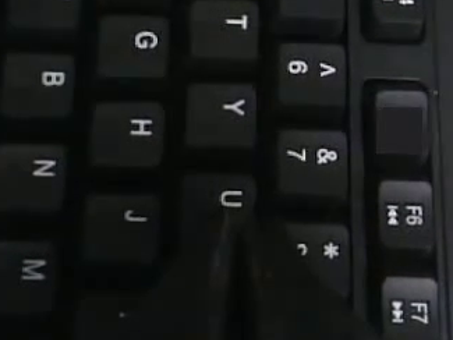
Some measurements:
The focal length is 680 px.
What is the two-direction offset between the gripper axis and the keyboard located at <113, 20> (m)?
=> left: 0.025 and up: 0.040
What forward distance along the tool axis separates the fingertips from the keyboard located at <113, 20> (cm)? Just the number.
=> 4.1
